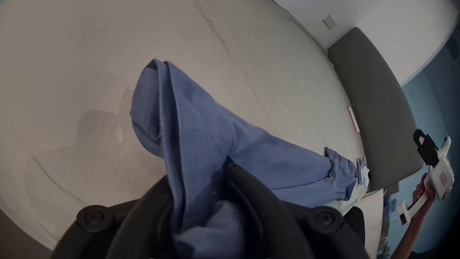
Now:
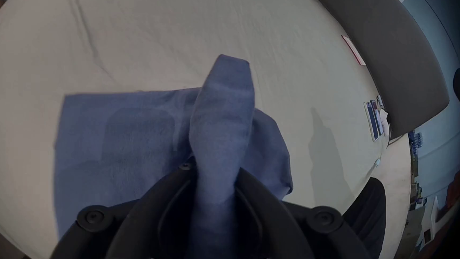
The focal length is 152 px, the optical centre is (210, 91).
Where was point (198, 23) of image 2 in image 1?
[291, 87]
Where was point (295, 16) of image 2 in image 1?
[324, 89]
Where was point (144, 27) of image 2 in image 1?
[270, 80]
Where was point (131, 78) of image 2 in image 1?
[274, 115]
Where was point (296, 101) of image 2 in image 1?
[325, 146]
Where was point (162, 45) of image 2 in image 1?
[281, 97]
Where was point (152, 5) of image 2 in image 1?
[268, 62]
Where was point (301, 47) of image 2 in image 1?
[327, 114]
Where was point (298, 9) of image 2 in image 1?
[326, 82]
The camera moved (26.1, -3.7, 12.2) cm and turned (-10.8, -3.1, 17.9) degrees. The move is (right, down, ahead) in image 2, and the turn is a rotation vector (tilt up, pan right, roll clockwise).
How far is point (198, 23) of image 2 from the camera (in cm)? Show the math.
Same point in image 1: (291, 87)
Lens distortion: too large to triangulate
Depth ≈ 26.9 cm
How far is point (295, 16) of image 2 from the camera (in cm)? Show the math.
Same point in image 1: (324, 89)
Lens distortion: too large to triangulate
Depth ≈ 45.2 cm
